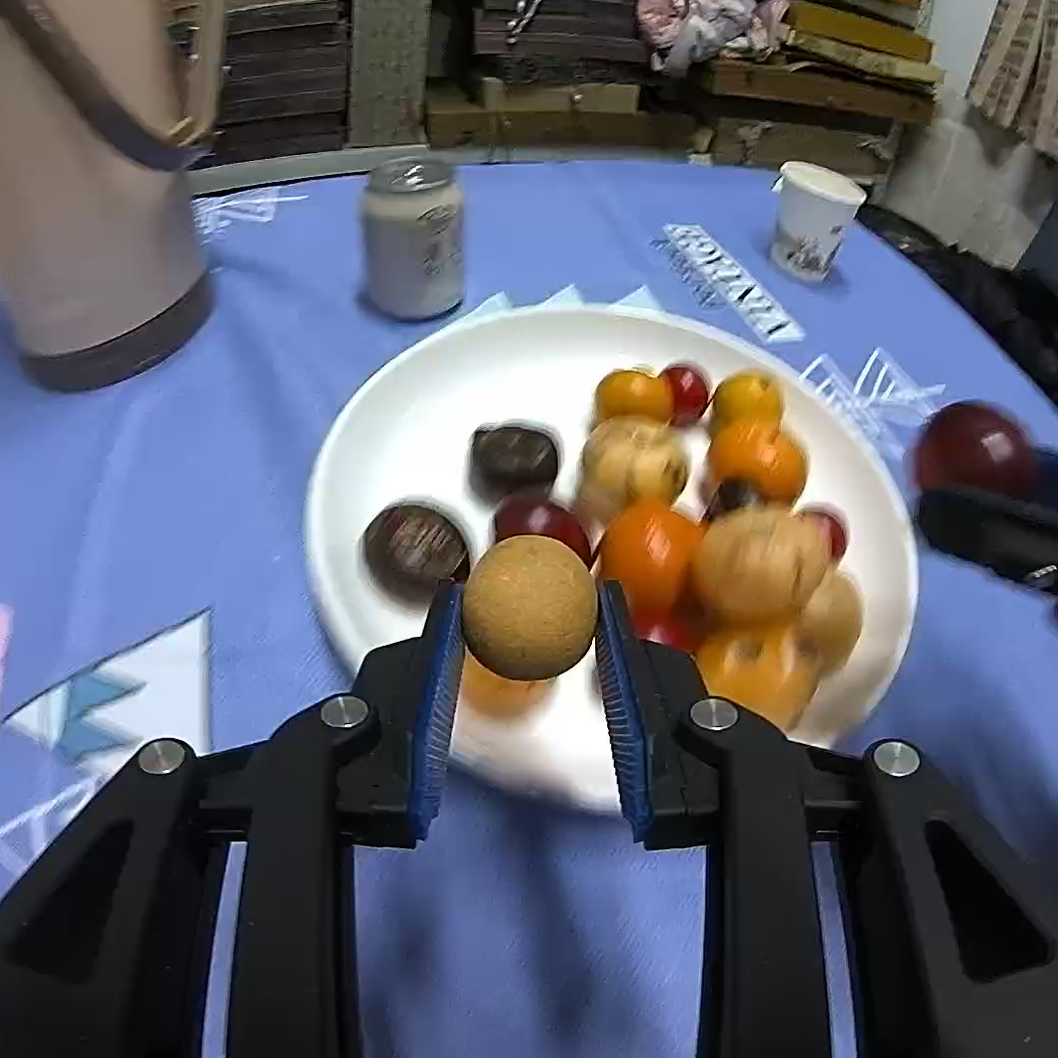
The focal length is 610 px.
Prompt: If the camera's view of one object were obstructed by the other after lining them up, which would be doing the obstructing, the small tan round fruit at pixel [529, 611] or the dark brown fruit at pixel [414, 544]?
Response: The small tan round fruit.

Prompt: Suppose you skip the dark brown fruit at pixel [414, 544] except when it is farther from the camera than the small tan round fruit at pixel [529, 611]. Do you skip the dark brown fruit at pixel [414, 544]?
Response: No.

